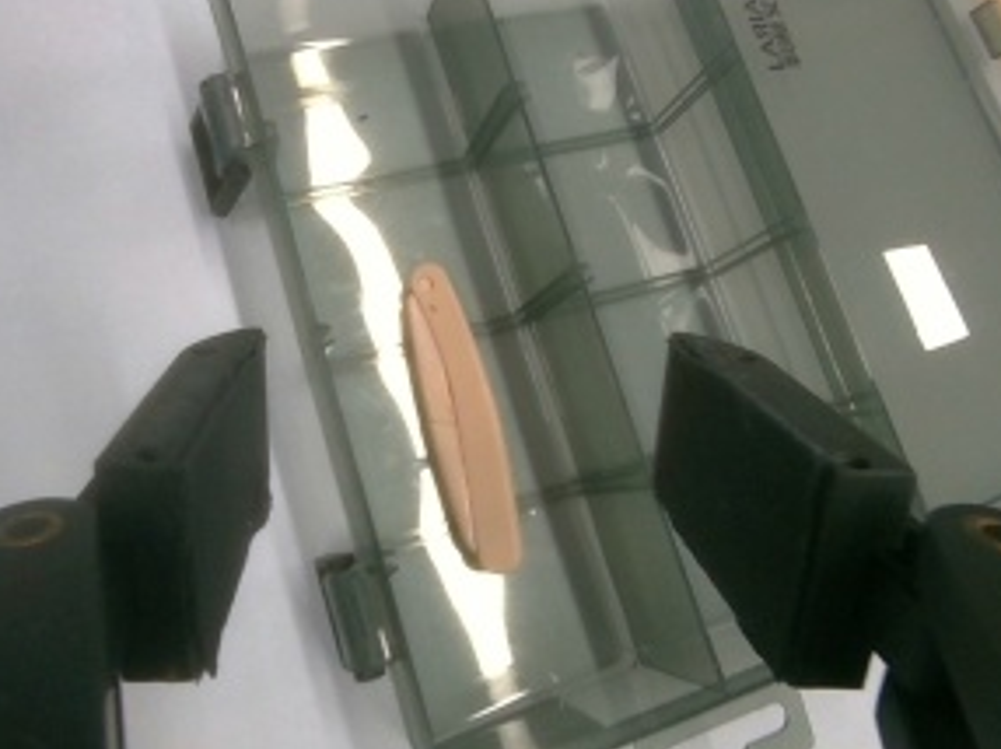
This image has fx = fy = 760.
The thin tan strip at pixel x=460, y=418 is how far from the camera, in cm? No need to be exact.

about 19 cm

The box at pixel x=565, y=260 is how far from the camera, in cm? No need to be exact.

about 18 cm

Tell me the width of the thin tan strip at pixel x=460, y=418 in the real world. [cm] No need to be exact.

about 2 cm

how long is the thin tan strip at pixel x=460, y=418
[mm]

about 80 mm

